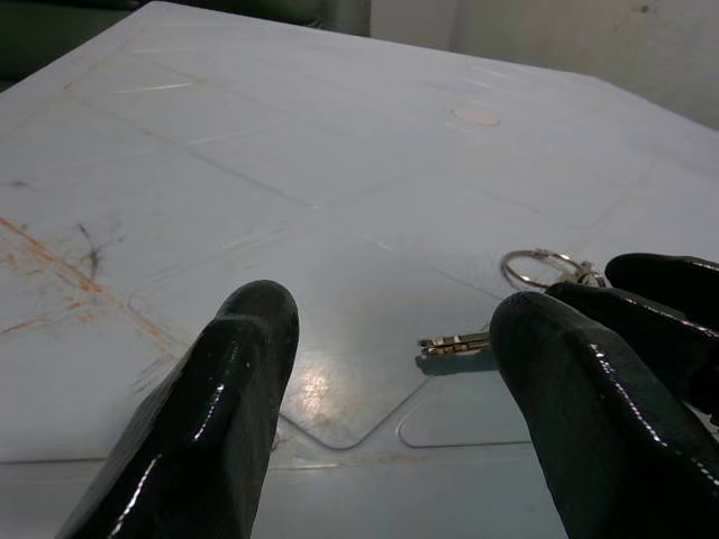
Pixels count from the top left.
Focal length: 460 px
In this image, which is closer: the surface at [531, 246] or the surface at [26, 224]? surface at [26, 224]
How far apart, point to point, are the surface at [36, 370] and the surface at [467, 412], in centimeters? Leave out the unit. 14.0
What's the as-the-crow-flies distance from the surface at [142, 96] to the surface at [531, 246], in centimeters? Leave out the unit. 31.8
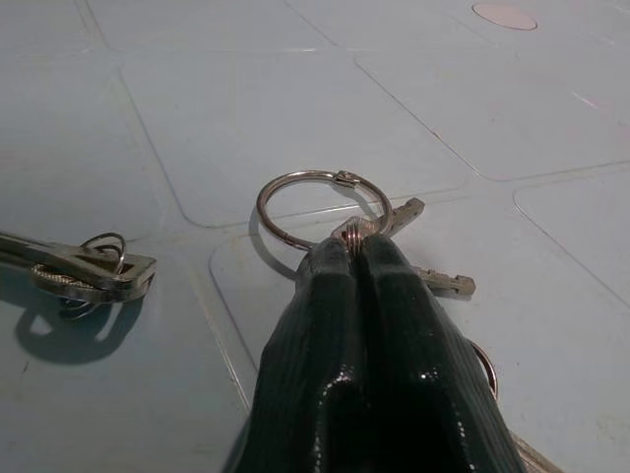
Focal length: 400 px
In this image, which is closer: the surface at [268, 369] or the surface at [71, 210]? surface at [268, 369]
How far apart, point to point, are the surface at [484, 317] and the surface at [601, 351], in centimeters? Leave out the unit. 3.2
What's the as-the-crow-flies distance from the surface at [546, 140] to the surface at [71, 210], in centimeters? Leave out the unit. 19.3
